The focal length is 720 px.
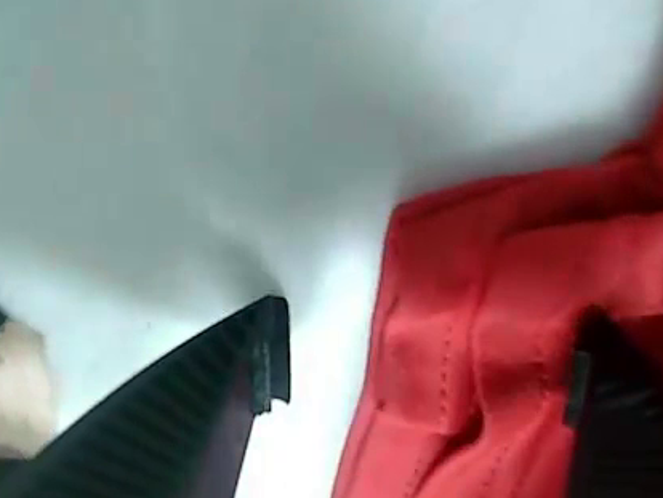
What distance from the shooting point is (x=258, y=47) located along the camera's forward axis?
0.093 m

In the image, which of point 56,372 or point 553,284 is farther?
point 56,372

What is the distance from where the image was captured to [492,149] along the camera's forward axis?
0.096 meters

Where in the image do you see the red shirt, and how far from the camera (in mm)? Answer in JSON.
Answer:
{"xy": [522, 250], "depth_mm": 101}

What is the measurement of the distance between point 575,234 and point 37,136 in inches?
3.02

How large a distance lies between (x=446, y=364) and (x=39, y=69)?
72mm

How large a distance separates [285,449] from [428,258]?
0.155 ft

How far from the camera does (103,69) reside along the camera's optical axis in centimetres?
9.6

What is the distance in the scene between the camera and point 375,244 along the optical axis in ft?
0.346

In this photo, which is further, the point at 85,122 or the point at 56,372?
the point at 56,372

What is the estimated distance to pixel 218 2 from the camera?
9.0cm

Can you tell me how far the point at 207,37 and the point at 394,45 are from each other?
2.4 centimetres

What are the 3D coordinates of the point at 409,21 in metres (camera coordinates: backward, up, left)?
(-0.089, 0.028, -0.010)

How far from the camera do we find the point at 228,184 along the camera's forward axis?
0.103 m

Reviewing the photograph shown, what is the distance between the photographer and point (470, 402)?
0.371 ft

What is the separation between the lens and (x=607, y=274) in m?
0.099

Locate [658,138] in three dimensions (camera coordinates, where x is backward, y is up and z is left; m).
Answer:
(-0.093, 0.014, -0.042)
